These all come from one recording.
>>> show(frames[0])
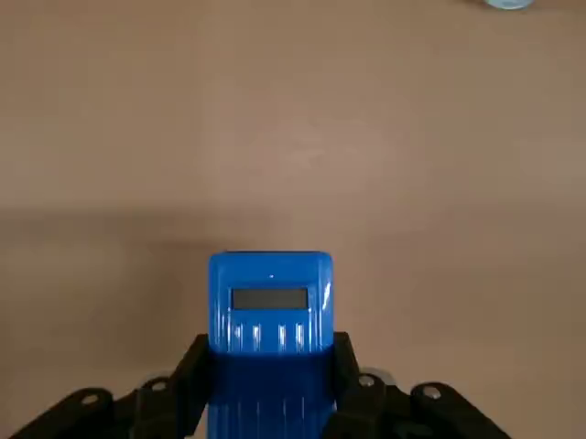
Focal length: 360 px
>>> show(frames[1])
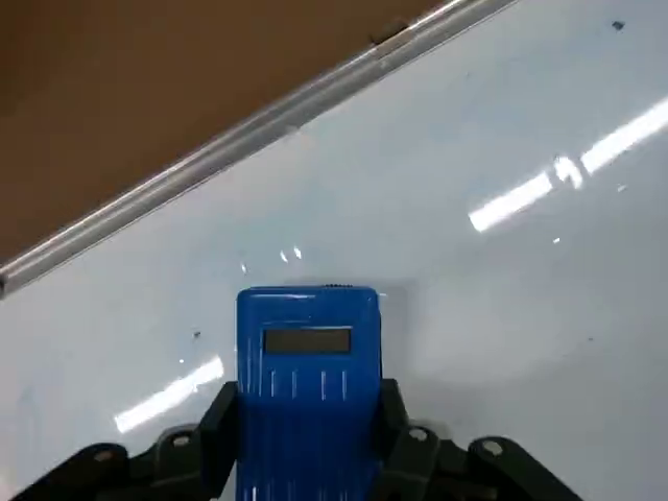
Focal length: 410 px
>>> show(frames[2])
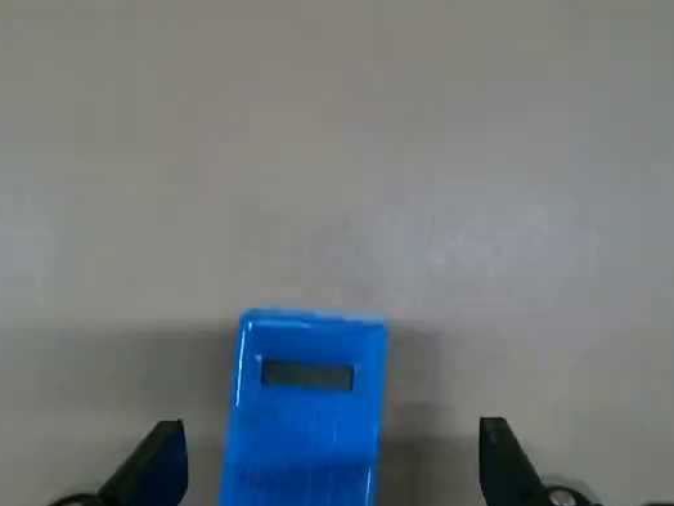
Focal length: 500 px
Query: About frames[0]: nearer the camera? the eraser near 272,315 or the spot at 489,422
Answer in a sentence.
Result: The spot at 489,422 is nearer the lens.
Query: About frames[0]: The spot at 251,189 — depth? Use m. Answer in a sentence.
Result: Its depth is about 0.33 metres.
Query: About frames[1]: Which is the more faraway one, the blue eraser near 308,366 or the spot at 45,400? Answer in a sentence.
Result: It's the spot at 45,400.
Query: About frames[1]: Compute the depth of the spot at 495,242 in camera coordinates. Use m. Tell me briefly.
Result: 0.17 metres.
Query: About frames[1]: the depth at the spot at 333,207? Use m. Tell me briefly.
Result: 0.18 metres or so.
